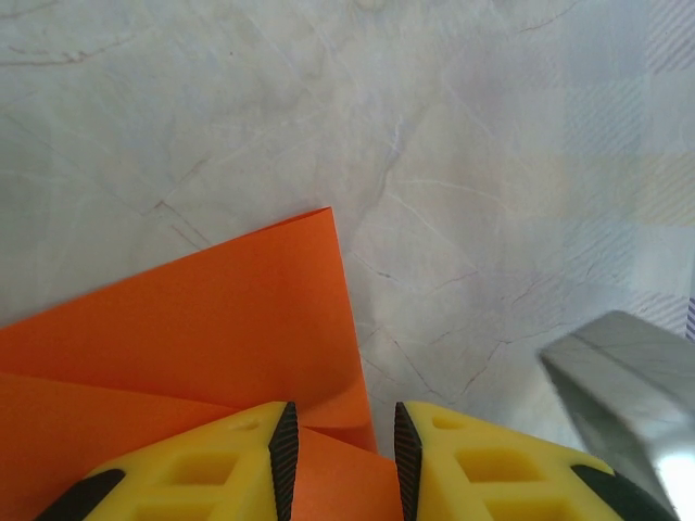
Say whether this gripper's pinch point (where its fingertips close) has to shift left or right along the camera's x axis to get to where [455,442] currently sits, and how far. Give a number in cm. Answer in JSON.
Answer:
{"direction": "right", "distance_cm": 1.8}

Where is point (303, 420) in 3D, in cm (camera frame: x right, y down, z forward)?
(-0.9, 3.6, 9.8)

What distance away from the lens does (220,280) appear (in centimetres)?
8.0

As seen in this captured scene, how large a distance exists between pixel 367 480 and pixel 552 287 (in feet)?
0.415

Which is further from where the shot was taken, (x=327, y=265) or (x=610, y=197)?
(x=610, y=197)

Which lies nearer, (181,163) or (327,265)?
(181,163)

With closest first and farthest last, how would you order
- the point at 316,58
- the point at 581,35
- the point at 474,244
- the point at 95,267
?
1. the point at 95,267
2. the point at 316,58
3. the point at 474,244
4. the point at 581,35

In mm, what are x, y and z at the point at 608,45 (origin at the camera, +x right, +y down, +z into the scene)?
(127, -103, 201)

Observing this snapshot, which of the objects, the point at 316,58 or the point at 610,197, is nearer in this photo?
the point at 316,58

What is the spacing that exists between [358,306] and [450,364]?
0.168 feet

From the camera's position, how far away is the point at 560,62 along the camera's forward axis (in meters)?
0.168

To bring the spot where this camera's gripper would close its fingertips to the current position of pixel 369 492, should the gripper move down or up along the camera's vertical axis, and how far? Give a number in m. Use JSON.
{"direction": "down", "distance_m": 0.028}

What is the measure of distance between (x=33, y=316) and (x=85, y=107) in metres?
0.031

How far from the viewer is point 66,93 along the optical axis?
6.1cm

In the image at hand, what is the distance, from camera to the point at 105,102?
2.53 inches

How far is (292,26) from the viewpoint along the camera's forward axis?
0.084 metres

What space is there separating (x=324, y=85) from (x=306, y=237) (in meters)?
0.033

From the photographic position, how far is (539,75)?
6.21 inches

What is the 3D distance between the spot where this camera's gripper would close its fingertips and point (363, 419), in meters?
0.021

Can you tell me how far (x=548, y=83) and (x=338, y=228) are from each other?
0.121 meters

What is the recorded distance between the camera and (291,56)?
0.085 meters

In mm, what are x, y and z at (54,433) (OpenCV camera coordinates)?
(-43, 26, 64)

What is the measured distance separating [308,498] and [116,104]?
0.093 meters

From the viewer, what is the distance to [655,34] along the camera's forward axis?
24.9 centimetres

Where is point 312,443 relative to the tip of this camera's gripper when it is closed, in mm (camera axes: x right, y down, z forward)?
(-8, 8, 8)

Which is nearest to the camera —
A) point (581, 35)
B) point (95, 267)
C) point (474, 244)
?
point (95, 267)

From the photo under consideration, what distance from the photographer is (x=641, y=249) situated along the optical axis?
290mm
